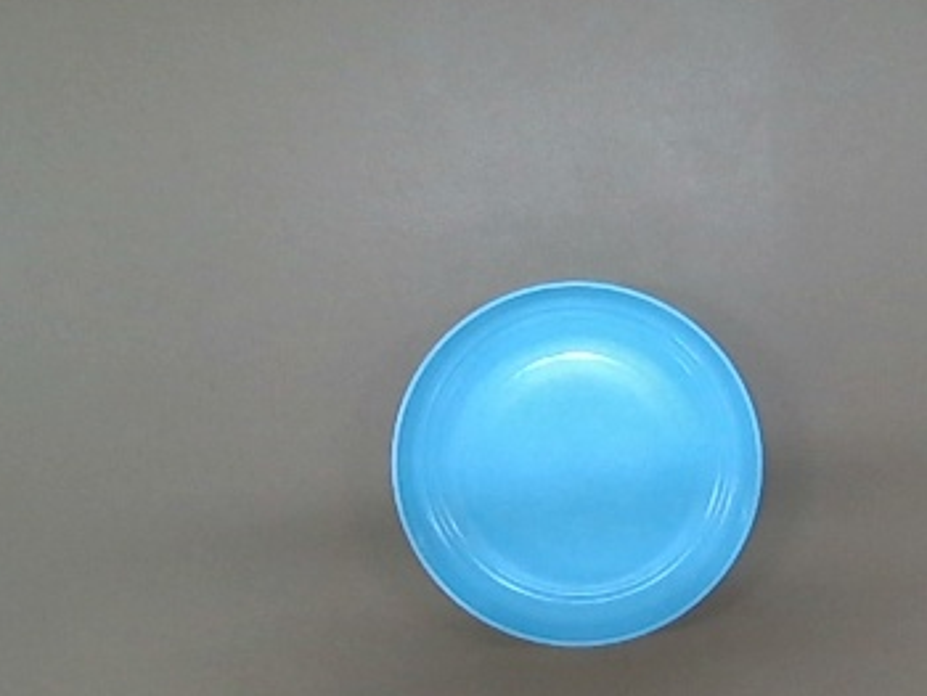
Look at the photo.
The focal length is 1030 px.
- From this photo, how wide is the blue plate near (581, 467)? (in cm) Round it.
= 20
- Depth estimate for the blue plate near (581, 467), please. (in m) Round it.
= 0.57
